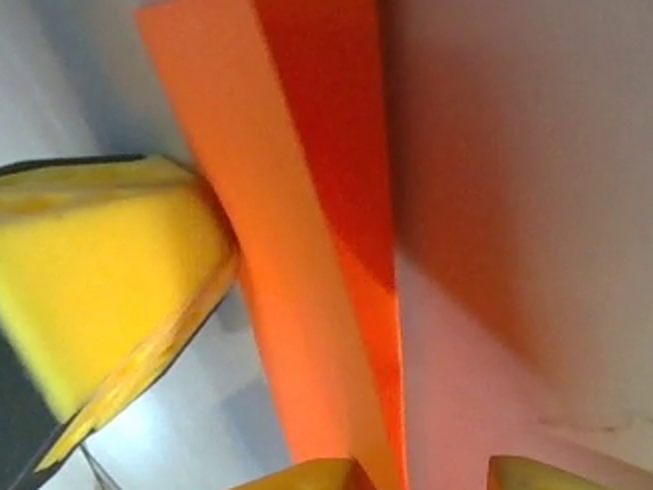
[request] depth from camera for the folded paper at pixel 299,167
[reply] 9.3 centimetres
[request] Depth of the point at 139,287 from the viewer?
[reply] 13.2 centimetres
[request] Using depth, how far is the folded paper at pixel 299,167 from the point at 77,399?
[reply] 5.9 centimetres
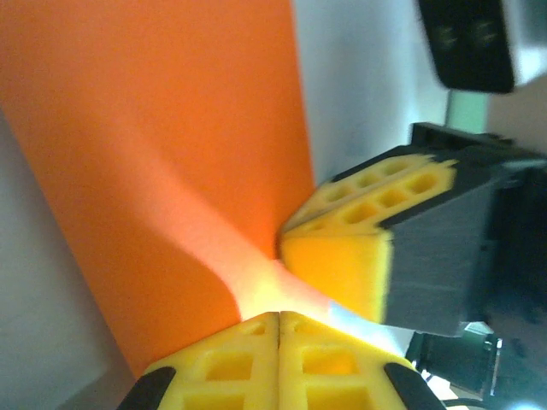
[request] depth from camera for the point at 291,109
[reply] 11.8 centimetres
[request] Depth of the point at 27,336 from the viewer?
[reply] 6.1 centimetres
[request] Using depth, how far is the point at 438,70 from the paper at pixel 154,145?
[reply] 11.5 centimetres
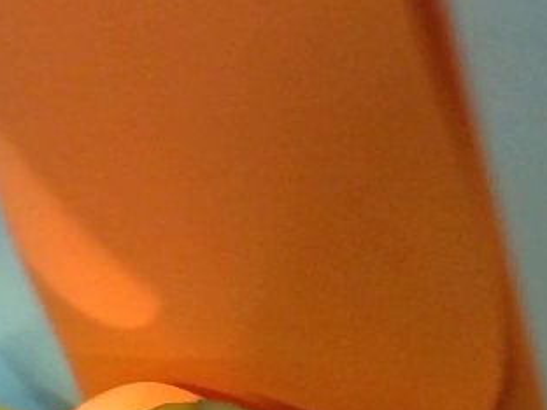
[request] depth from camera for the sheet at pixel 211,88
[reply] 8.5 centimetres
[request] Depth of the point at 106,190 from the viewer?
[reply] 11.0 centimetres
[request] Using depth, how far is the sheet at pixel 211,88 from the point at 106,190?
[reply] 3.4 centimetres
